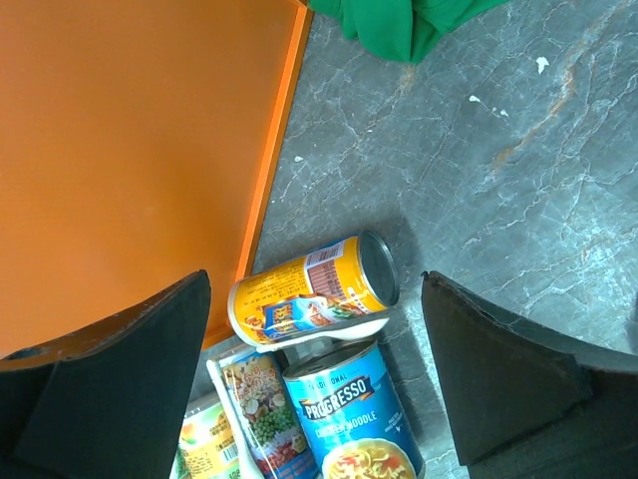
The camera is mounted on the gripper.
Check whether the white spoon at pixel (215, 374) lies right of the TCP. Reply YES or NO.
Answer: NO
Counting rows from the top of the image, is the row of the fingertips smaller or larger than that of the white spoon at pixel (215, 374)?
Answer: smaller
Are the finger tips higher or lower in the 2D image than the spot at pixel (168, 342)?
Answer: higher
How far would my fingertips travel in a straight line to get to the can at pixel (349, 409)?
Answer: 17.5 centimetres
